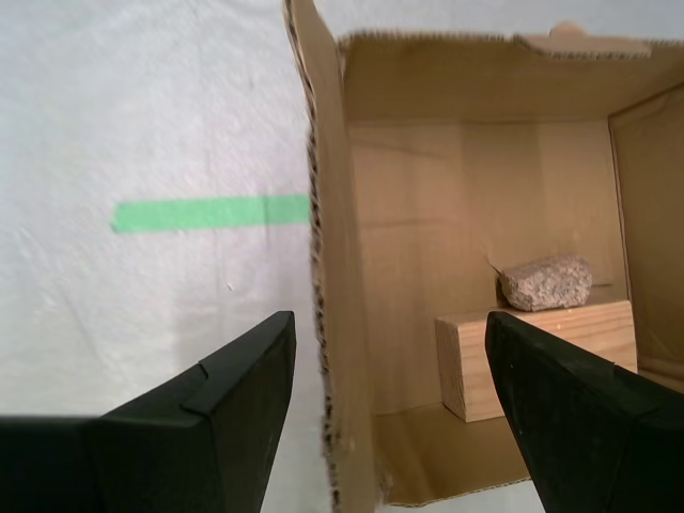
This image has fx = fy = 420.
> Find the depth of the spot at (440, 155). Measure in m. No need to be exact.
about 0.30 m
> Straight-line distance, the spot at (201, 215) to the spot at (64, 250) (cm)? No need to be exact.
about 8 cm
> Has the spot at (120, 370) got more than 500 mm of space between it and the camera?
no
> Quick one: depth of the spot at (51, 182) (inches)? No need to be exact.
about 10 in
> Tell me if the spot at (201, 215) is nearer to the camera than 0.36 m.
yes
